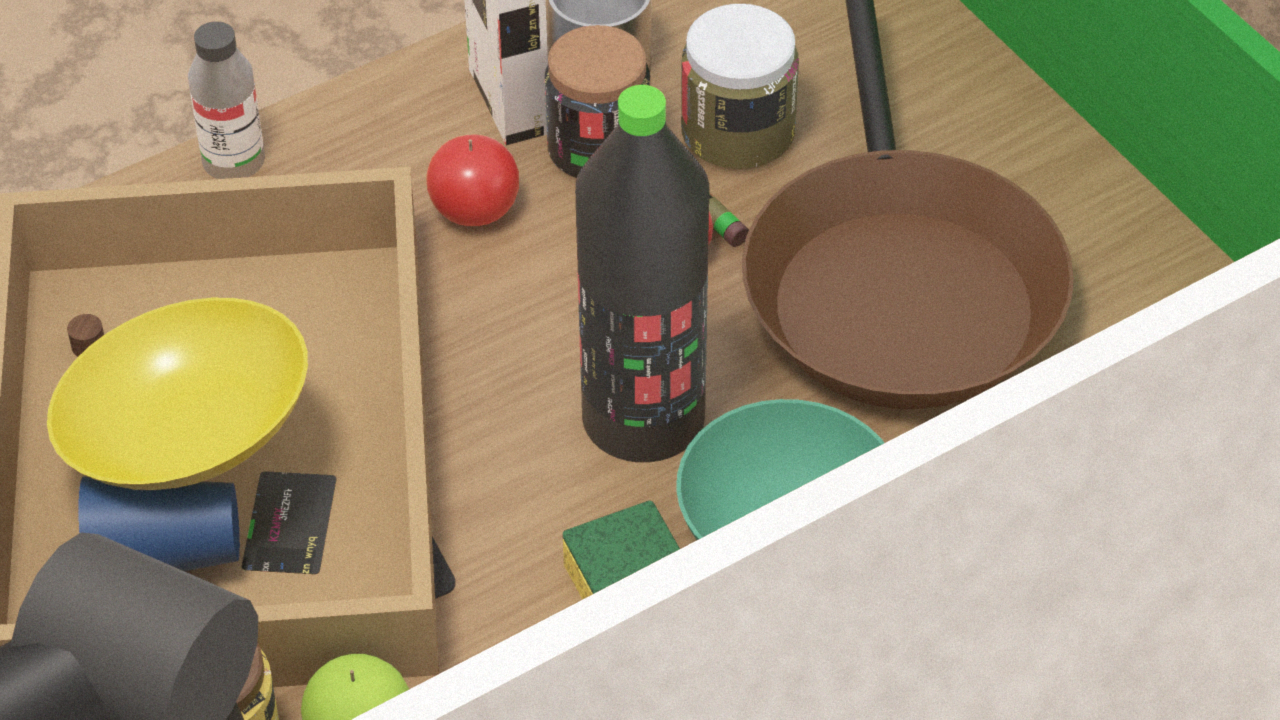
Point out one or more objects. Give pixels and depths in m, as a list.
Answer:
- bowl (178,393): 2.040 m
- pan (904,264): 2.186 m

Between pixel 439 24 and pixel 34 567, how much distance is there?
151.9cm

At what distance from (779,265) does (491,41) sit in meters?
0.28

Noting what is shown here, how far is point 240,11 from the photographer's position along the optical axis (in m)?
3.44

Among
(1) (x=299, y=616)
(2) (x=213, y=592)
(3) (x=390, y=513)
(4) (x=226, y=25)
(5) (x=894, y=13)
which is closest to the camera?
(2) (x=213, y=592)

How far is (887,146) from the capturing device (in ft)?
7.25

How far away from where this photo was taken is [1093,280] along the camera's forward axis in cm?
218.1

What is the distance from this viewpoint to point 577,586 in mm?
1991

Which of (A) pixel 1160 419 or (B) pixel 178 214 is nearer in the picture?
(A) pixel 1160 419

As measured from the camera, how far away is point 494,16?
2.19 meters

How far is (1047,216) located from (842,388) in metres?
0.21

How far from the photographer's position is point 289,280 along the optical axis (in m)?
2.18

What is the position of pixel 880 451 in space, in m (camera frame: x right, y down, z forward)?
(0.116, 0.044, 1.423)

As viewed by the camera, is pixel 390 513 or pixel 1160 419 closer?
pixel 1160 419

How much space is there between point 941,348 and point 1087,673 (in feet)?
1.59

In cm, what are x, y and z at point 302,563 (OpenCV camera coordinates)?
(-23.1, 13.9, 200.9)

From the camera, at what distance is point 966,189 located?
2202mm

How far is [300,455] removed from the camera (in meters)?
2.07
